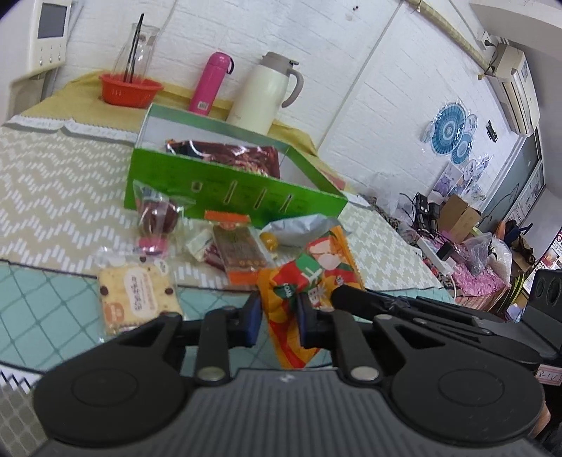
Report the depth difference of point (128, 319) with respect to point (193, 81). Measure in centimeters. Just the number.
-51
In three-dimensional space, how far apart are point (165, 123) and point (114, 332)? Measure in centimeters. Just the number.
36
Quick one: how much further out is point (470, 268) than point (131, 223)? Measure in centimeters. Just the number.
90
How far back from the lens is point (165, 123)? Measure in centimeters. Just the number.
37
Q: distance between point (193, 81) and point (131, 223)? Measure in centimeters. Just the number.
63
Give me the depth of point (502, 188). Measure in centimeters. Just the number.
184
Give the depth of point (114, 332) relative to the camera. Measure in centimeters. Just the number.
13
